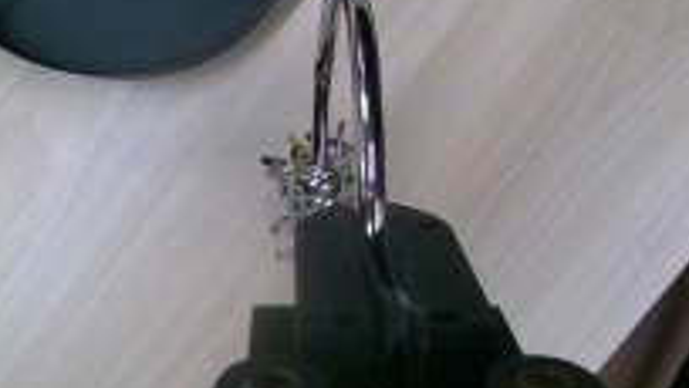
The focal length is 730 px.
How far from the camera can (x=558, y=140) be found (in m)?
0.307

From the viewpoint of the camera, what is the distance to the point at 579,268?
31.2cm

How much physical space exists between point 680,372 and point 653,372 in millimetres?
13

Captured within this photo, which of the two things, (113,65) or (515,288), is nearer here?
(113,65)

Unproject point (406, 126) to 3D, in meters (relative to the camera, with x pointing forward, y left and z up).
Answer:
(0.301, -0.025, 0.027)

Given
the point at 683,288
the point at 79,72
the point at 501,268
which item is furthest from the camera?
the point at 683,288

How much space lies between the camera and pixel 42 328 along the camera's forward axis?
0.293 meters

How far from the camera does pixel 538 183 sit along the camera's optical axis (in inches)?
12.11

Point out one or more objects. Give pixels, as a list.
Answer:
- ring [349,96]

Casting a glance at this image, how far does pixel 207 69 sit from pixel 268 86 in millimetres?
25

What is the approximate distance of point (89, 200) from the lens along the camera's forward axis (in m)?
0.291

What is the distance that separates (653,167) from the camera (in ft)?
1.022

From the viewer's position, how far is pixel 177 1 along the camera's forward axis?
0.287 m

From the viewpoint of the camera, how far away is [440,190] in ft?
0.999

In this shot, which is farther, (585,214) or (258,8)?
(585,214)

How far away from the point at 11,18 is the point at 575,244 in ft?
0.807

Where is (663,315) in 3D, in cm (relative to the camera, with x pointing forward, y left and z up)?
(37.9, -16.1, -6.2)
